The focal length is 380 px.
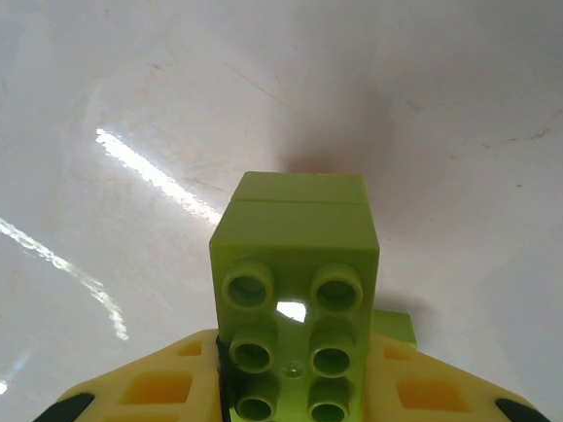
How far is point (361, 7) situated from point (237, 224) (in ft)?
0.305

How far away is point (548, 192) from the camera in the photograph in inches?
5.73

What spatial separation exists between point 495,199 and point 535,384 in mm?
108

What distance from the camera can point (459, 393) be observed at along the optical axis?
64 millimetres

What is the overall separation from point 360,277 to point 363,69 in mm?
91

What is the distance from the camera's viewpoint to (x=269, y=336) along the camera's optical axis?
7.5 centimetres

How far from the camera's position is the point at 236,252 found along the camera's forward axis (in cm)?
7.2

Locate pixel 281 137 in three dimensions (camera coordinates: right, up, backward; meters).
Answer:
(0.000, 0.028, -0.149)

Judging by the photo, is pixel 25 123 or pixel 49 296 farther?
pixel 49 296

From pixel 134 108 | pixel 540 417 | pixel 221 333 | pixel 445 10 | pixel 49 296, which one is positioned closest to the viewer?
pixel 540 417

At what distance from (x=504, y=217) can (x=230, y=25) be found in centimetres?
12.8

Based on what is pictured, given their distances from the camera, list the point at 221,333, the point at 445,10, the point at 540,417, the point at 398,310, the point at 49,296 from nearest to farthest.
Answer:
the point at 540,417
the point at 221,333
the point at 445,10
the point at 398,310
the point at 49,296

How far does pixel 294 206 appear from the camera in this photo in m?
0.086

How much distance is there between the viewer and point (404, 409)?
5.9cm

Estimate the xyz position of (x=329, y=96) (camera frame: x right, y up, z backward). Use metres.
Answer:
(0.018, 0.042, -0.141)

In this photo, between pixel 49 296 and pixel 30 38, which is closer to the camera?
pixel 30 38

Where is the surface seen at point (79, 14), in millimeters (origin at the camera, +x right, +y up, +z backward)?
(-73, 71, -139)

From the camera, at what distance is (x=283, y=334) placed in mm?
77

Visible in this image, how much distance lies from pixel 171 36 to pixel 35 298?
15.5cm

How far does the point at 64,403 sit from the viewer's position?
6.1 cm

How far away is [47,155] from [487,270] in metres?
0.196

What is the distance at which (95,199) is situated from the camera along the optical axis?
0.560 feet

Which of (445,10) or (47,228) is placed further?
(47,228)
